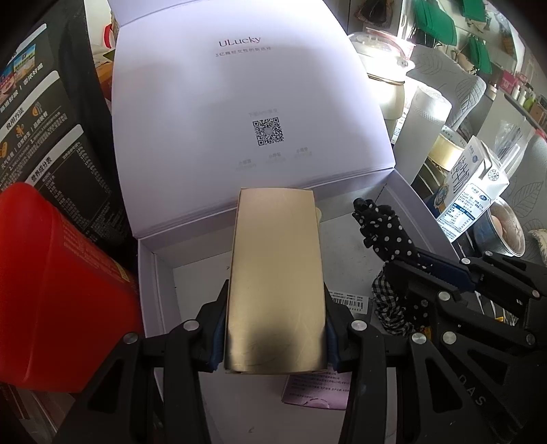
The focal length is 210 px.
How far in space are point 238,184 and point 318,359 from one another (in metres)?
0.112

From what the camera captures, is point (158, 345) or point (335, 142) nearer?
point (158, 345)

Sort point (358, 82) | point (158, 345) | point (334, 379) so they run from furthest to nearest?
point (358, 82), point (334, 379), point (158, 345)

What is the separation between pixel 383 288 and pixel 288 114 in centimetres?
14.3

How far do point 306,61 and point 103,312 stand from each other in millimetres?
217

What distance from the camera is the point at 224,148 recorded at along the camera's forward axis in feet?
0.422

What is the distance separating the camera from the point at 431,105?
0.126 metres

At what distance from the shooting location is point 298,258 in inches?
3.93

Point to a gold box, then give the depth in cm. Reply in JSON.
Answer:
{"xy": [277, 280], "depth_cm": 9.4}

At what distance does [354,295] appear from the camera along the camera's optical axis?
144mm

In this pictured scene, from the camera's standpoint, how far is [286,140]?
136 mm

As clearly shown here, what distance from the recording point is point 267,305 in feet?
0.286

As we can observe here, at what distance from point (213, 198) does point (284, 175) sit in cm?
5.1

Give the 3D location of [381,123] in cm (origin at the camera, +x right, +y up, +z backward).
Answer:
(9.7, 9.6, -15.0)

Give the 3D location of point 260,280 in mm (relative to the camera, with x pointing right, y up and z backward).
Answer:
(-5, -23, -93)

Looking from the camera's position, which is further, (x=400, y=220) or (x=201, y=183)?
(x=400, y=220)

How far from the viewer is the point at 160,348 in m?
0.065

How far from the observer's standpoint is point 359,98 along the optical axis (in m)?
0.142
